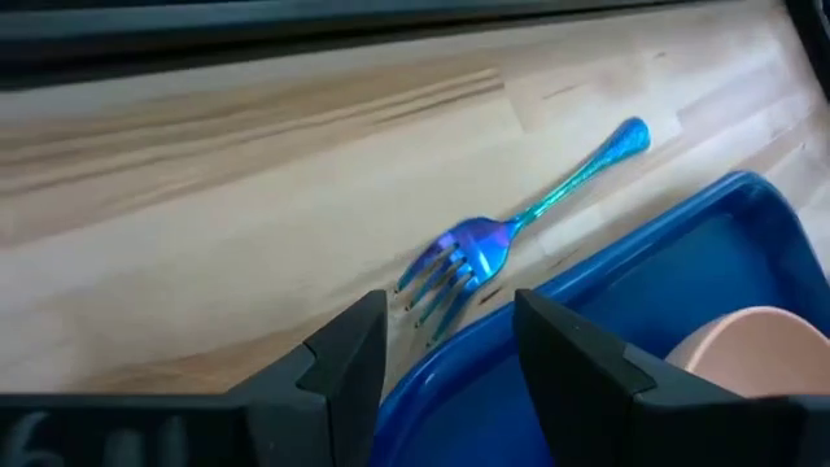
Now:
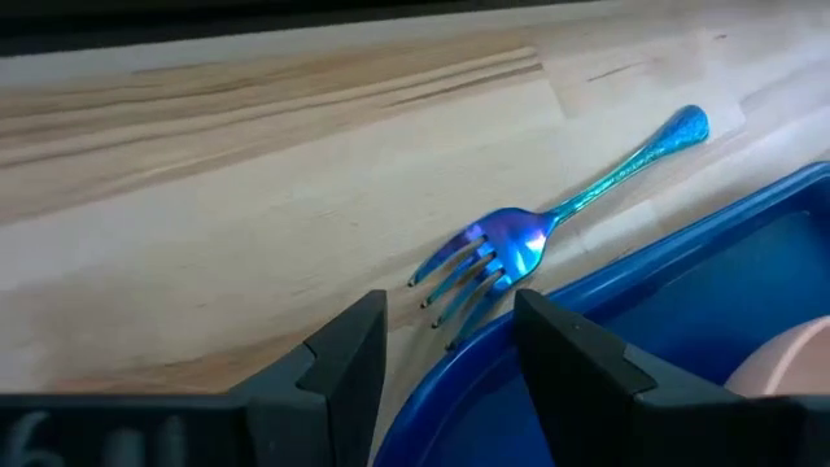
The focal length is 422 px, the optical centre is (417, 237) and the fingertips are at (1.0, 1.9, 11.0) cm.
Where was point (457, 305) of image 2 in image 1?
[434, 306]
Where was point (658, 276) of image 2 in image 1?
[609, 276]
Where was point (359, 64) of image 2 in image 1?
[343, 87]
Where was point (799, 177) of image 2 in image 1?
[723, 184]
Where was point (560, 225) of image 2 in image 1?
[521, 231]
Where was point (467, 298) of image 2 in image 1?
[442, 299]
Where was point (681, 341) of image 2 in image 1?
[629, 333]
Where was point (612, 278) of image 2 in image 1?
[574, 278]
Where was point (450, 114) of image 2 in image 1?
[424, 132]
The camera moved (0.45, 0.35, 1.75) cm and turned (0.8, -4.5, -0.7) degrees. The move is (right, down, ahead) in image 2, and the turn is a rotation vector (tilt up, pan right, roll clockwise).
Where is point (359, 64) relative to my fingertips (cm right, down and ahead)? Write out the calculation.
Same point in image 1: (343, 87)
Lens distortion: small
Without the rotation = (343, 87) rotated by (-0.8, 4.5, 0.7) degrees = (379, 94)
Shift in y = 94 - 64 = 30 px
Pixels from centre = 94 - 237 = -143 px
Depth = (focal length × move down - pixels from centre × move ahead) / shift = (422 × 0.35 - (-143) × 1.75) / 30 = (147.7 - (-250.25)) / 30 = 397.95 / 30 = 13.3 cm
Right of the camera = (x - centre x) × depth / focal length = (359 - 417) × 13.3 / 422 = -1.8 cm
Down from the camera = (y - centre y) × depth / focal length = (64 - 237) × 13.3 / 422 = -5.5 cm
From the fingertips = (right, down, depth) - fingertips = (-1.8, -5.5, 13.3) - (1.0, 1.9, 11.0) = (-2.8, -7.4, 2.3) cm
Between the fingers? no
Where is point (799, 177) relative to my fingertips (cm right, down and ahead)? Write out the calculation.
Same point in image 1: (723, 184)
Lens distortion: small
Without the rotation = (723, 184) rotated by (-0.8, 4.5, 0.7) degrees = (777, 191)
Shift in x = 777 - 799 = -22 px
Pixels from centre = 777 - 417 = 360 px
Depth = (focal length × move right - pixels from centre × move ahead) / shift = (422 × 0.45 - 360 × 1.75) / (-22) = (189.9 - 630) / (-22) = -440.1 / (-22) = 20.0 cm
Right of the camera ≈ 18.4 cm
Down from the camera ≈ -2.9 cm
From the fingertips = (right, down, depth) - fingertips = (18.4, -2.9, 20.0) - (1.0, 1.9, 11.0) = (17.4, -4.8, 9.0) cm
Between the fingers? no
